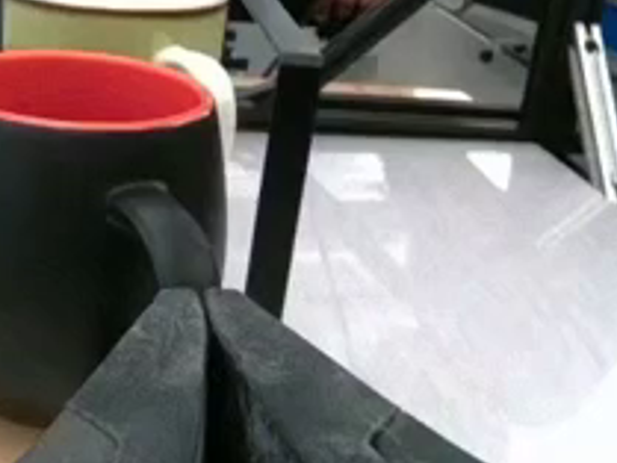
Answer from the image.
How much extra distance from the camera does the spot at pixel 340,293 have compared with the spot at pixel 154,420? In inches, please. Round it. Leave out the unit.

18

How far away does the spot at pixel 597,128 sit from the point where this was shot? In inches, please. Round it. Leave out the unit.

31

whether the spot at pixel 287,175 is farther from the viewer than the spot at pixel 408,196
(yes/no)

no

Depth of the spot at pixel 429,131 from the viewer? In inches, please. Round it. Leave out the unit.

33

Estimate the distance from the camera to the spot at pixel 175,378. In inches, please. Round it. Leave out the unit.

3

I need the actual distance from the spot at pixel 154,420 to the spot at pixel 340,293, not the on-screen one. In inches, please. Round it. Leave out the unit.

18

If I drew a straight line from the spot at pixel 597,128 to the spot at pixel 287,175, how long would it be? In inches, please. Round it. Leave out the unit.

23

